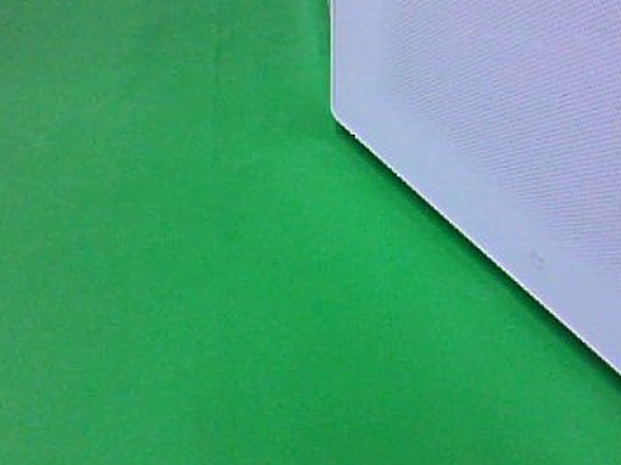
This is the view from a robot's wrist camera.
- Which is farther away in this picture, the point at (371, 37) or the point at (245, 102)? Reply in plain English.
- Farther: the point at (245, 102)
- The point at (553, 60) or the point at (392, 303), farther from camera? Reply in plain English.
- The point at (392, 303) is farther.
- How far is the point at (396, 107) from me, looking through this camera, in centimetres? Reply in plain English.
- Approximately 48.9 cm.
